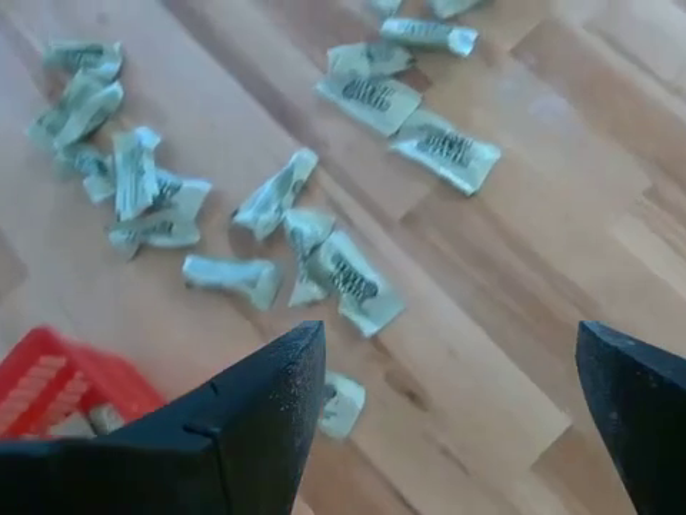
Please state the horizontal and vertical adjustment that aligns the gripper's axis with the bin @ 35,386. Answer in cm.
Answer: 20.8 cm to the left; 9.0 cm down
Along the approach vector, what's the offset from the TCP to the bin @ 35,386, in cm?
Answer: 10.3 cm
